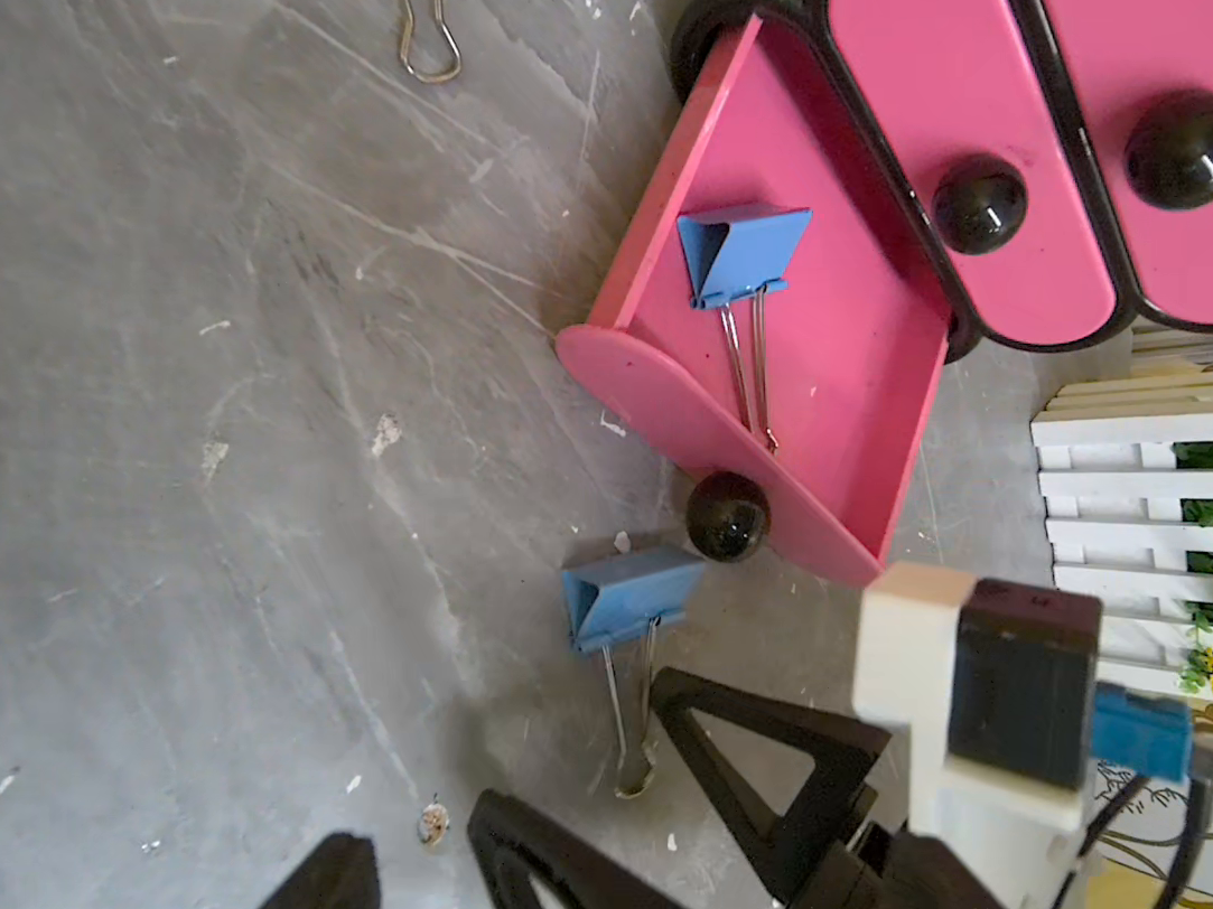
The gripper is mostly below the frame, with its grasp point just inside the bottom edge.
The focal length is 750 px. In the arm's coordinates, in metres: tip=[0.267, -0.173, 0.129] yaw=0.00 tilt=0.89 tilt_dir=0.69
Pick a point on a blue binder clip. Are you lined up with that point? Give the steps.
Blue binder clip: at (737, 242)
Spot straight below the gripper: (270, 694)
Gap right in the image ~ 0.146 m
Gap up in the image ~ 0.129 m
Image right, in the arm's axes = (cos(yaw), sin(yaw)) = (cos(0.00), sin(0.00)) = (1.000, 0.000)
Image up, in the arm's axes = (-sin(yaw), cos(yaw)) = (0.000, 1.000)
Move = gap right * image right + gap up * image up = 0.146 * (1.000, 0.000) + 0.129 * (0.000, 1.000) = (0.146, 0.129) m
New position = tip + move = (0.267, -0.173) + (0.146, 0.129) = (0.413, -0.044) m
Length of the move = sqrt(0.146**2 + 0.129**2) = 0.195 m
Lined up (within 0.02 m)? 0.195 >= 0.02, so no
